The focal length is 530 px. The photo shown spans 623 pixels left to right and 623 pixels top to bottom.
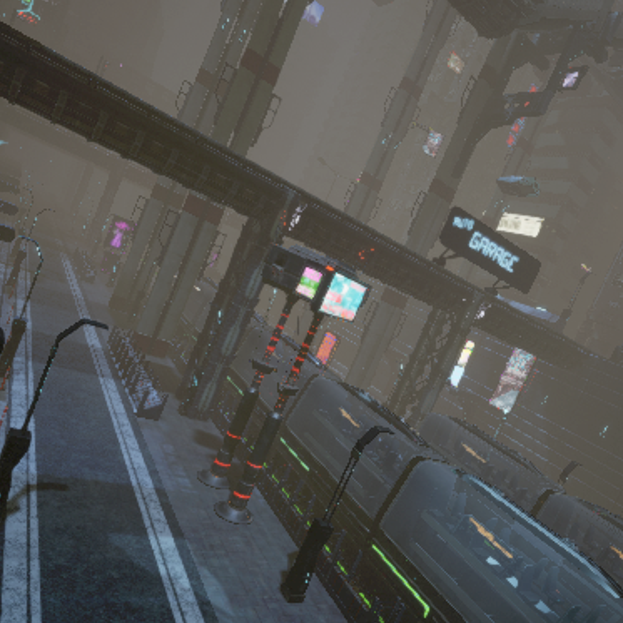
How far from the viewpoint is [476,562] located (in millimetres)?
13747

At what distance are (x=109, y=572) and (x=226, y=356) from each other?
1374 centimetres

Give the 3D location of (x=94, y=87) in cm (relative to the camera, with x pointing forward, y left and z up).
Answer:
(2185, 756, 792)

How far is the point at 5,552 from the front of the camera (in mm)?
13440

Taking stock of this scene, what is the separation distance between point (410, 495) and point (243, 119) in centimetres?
2532

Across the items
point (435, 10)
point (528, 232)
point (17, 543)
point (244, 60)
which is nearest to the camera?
point (17, 543)

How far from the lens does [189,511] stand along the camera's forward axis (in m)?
18.1

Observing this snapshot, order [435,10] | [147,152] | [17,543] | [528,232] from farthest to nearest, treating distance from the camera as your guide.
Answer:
[528,232] → [435,10] → [147,152] → [17,543]

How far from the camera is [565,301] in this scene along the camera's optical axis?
212 feet

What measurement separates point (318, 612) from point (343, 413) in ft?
26.2

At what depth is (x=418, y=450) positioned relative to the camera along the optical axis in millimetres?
27058

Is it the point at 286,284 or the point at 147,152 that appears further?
the point at 147,152

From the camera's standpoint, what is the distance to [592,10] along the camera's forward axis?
3611 cm

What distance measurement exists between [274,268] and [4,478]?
1042 centimetres

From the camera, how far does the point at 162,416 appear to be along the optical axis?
25873 mm

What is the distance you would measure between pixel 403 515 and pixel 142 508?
8.38 m

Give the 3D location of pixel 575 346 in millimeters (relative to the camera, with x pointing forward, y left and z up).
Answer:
(37012, -19671, -2628)

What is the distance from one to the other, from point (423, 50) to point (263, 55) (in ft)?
71.8

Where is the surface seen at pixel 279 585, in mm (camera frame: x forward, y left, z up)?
(15625, 882, -8275)

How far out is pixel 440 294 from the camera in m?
30.8

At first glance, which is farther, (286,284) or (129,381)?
(129,381)

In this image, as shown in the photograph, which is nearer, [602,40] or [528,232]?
[602,40]

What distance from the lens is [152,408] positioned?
24927mm
